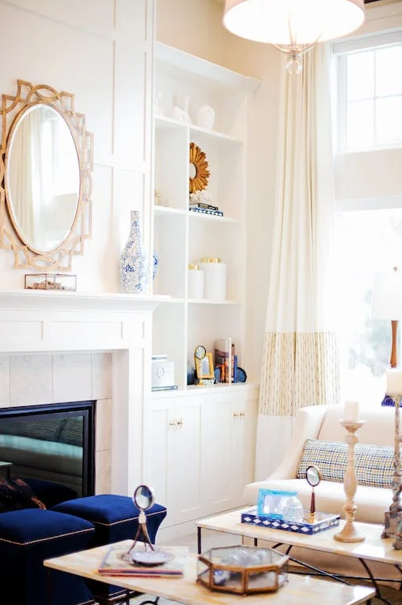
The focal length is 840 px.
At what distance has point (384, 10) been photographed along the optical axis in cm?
541

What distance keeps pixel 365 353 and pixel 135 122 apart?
215cm

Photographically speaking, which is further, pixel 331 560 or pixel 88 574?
pixel 331 560

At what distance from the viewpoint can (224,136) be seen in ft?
18.6

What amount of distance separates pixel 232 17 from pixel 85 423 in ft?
7.40

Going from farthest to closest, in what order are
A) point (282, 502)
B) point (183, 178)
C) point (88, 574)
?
point (183, 178) → point (282, 502) → point (88, 574)

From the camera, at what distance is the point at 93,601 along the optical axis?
3834mm

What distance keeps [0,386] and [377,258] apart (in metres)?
2.68

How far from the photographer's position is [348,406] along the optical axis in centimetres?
337

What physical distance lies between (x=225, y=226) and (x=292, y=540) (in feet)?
9.76

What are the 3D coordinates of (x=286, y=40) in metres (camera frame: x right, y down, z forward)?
(0.34, -1.03, 3.34)

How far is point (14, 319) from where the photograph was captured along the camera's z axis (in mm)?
3875

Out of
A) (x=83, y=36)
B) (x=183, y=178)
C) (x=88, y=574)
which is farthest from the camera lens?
(x=183, y=178)

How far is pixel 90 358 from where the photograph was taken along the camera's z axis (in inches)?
175

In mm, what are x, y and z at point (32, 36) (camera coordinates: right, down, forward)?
(-816, -1281, 4078)

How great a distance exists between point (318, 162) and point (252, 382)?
1531mm

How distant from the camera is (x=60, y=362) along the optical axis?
4.27 meters

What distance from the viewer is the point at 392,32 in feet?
17.8

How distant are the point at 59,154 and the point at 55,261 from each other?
21.2 inches

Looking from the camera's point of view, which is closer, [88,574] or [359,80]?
[88,574]

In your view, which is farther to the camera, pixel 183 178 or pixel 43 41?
pixel 183 178

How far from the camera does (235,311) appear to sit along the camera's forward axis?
230 inches

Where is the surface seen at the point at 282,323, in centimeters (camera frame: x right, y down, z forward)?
(53, 14, 555)
